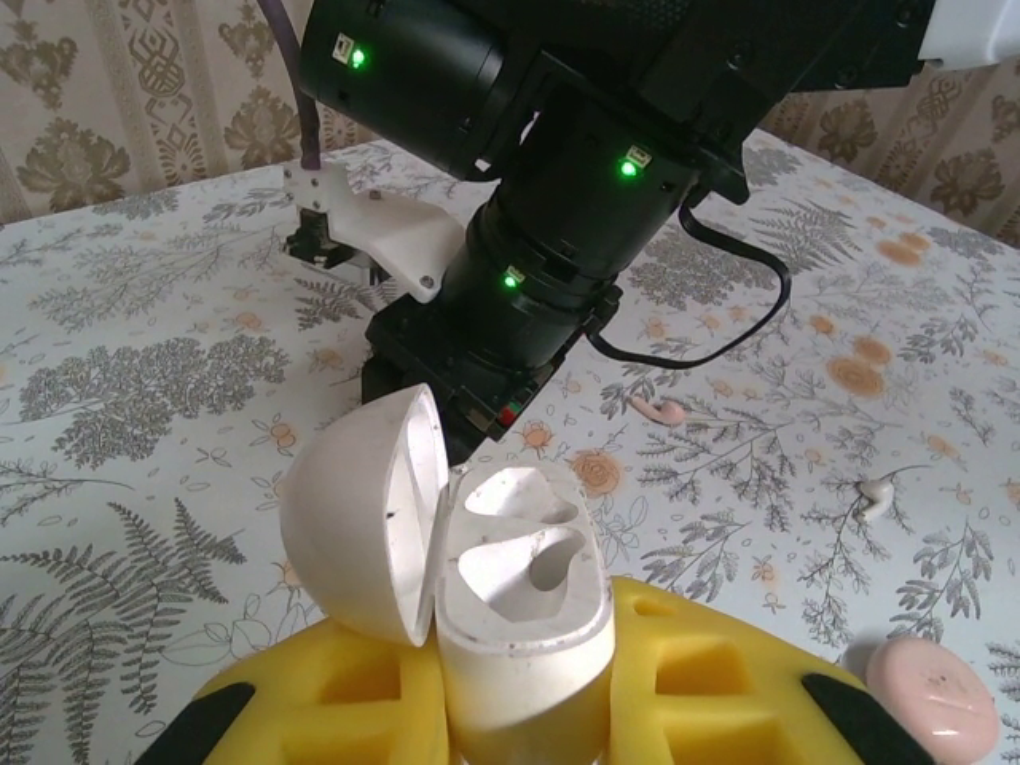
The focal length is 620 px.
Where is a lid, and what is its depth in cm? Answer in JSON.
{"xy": [362, 493], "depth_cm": 6.3}
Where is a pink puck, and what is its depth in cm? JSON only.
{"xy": [926, 686], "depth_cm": 25.5}
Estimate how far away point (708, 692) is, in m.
0.069
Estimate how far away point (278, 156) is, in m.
0.536
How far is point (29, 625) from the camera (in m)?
0.242
